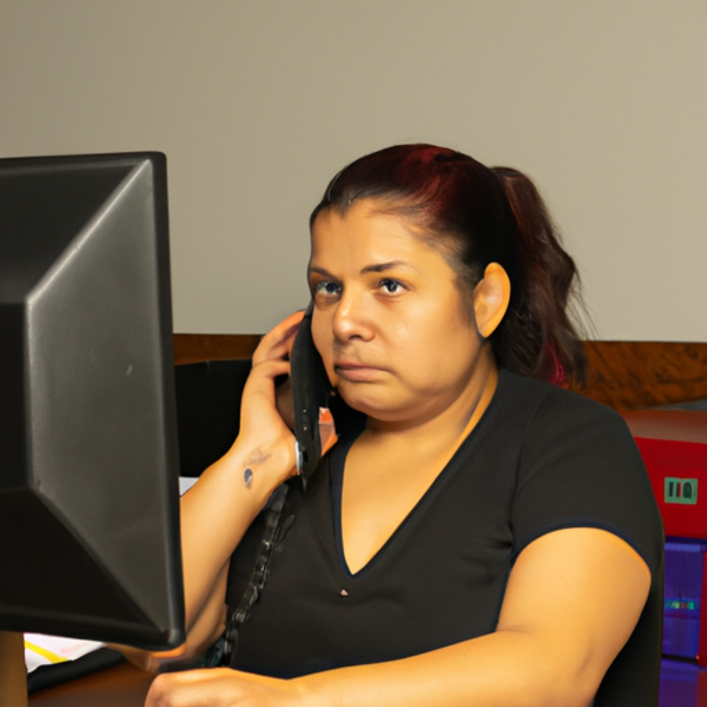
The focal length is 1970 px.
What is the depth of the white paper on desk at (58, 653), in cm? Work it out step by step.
Opposite edges: (24, 649), (103, 645)
Physical span ≈ 6.5 cm
Apparent span = √((103 - 24)² + (649 - 645)²) = 79 px
Distance = focal length × physical span / apparent span = 1970 × 6.5 / 79 = 162.1 cm
